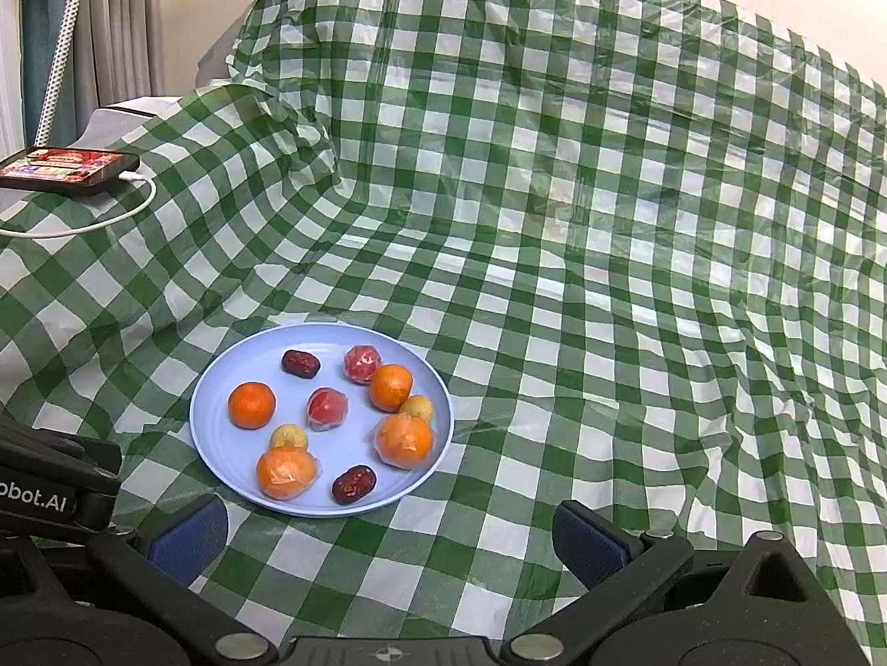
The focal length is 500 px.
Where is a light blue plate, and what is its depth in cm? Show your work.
Pixel: (233, 450)
Endpoints: (189, 420), (452, 420)
Span in pixels = 452 − 189 = 263 px
Real span ≈ 20.0 cm
Depth = focal length × real span ÷ span in pixels = 500 × 20.0 ÷ 263 = 38.0 cm
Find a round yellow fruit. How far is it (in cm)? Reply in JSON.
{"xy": [288, 435], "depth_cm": 35.0}
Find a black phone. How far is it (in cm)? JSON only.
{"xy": [43, 169], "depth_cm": 34.9}
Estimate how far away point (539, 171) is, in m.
0.614
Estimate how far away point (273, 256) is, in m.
0.552
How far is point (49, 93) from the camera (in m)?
0.560
